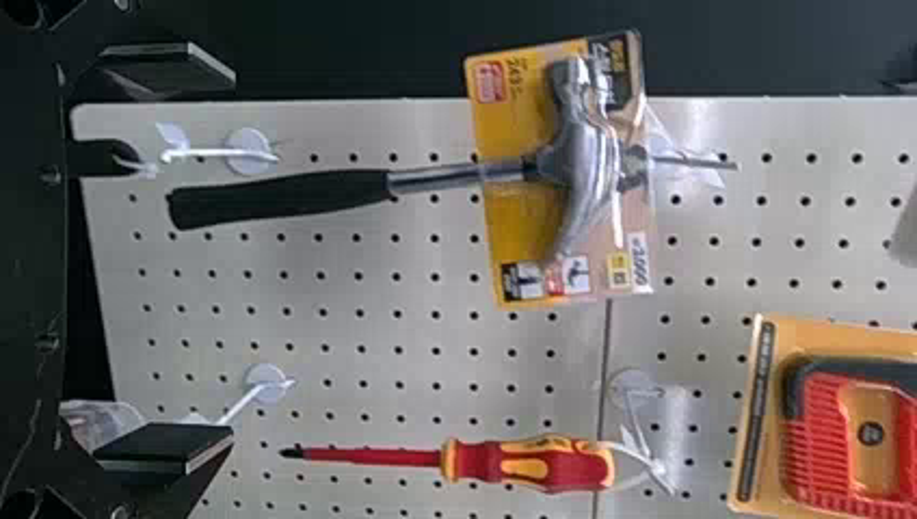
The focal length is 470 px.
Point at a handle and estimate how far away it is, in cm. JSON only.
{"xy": [310, 193], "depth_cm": 26.2}
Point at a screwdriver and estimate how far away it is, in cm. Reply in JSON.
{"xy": [554, 463], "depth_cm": 26.6}
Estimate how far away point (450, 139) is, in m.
0.333
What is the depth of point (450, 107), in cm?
32.9
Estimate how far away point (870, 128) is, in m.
0.307
